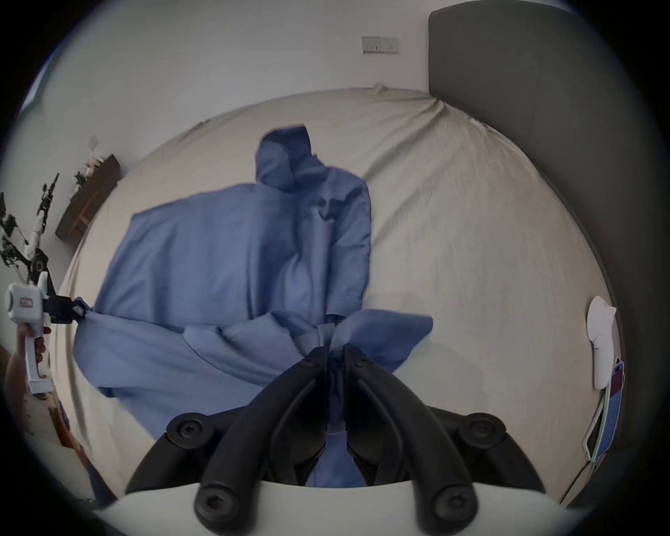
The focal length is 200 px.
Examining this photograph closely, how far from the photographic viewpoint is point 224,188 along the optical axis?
0.947 feet

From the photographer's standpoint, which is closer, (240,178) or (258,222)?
(258,222)

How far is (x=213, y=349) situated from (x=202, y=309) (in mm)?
61

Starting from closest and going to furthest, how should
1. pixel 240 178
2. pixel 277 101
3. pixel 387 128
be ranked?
pixel 240 178 → pixel 387 128 → pixel 277 101

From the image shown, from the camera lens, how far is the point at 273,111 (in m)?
0.570

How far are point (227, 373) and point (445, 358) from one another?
0.582ft

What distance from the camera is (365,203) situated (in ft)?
0.705

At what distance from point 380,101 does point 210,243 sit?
0.695 m

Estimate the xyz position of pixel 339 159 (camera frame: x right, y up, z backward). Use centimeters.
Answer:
(0.7, 17.9, -29.5)

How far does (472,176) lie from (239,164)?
0.436 metres

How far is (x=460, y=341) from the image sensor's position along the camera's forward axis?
0.138 metres

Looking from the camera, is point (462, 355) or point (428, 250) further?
point (428, 250)

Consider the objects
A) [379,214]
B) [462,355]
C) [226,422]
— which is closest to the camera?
[226,422]

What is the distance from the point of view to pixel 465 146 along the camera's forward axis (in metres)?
0.310

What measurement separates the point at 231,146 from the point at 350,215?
1.470 ft

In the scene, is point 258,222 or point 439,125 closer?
point 258,222

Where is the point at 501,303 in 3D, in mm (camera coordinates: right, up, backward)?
(163, -34, -147)

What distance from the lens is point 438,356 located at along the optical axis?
0.135 meters

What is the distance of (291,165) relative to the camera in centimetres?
22.4

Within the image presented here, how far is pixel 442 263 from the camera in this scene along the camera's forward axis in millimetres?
177

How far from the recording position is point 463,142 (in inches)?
12.60

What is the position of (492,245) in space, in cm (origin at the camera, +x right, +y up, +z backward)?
(18.1, 2.6, -18.1)
